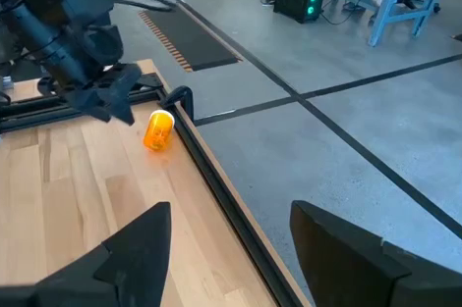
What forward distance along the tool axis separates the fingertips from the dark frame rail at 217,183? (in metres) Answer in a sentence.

Projected onto the approach axis, the distance from the fingertips to the dark frame rail at 217,183 comes to 0.350 m.

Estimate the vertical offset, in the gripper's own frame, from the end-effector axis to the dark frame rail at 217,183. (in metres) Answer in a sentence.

In the gripper's own frame, the vertical correction needed to align with the dark frame rail at 217,183 is 0.147 m down.

